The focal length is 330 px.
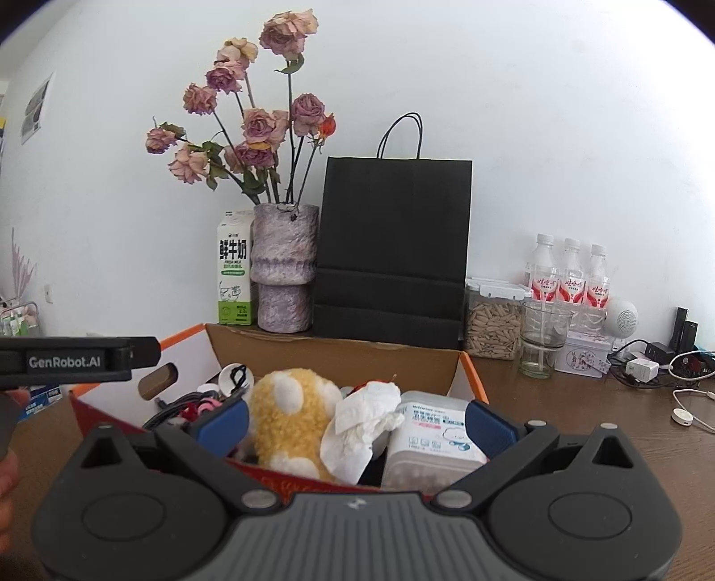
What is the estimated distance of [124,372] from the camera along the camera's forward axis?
0.444ft

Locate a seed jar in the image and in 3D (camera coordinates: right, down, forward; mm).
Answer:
(491, 315), at (222, -13, 525)

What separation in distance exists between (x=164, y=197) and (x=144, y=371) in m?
0.673

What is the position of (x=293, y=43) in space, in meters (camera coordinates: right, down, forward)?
(-0.090, -0.384, 0.330)

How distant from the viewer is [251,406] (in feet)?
0.688

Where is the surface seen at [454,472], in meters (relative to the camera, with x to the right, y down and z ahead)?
(0.054, 0.084, 0.169)

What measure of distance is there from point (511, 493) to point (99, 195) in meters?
1.256

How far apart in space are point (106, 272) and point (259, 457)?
3.458 ft

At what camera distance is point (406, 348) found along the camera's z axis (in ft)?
1.211

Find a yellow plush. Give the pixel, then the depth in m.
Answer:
(291, 418), 0.196 m

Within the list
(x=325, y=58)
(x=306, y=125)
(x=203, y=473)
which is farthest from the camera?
(x=325, y=58)

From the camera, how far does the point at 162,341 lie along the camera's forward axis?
32.8cm

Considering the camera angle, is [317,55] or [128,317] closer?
[317,55]

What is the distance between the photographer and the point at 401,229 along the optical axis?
0.529m

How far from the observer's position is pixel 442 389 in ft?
1.231

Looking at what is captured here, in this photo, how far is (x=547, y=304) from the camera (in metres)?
0.495

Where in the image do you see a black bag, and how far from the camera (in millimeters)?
(393, 250), 538 millimeters

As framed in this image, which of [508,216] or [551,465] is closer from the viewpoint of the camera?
[551,465]

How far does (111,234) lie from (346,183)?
2.689ft

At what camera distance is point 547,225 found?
55.8 centimetres

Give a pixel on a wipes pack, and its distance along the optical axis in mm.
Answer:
[431, 439], 192 mm

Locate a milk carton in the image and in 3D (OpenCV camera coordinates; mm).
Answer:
(233, 267), at (-252, -111, 631)

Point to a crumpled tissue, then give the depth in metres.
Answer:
[364,423], 0.185 metres
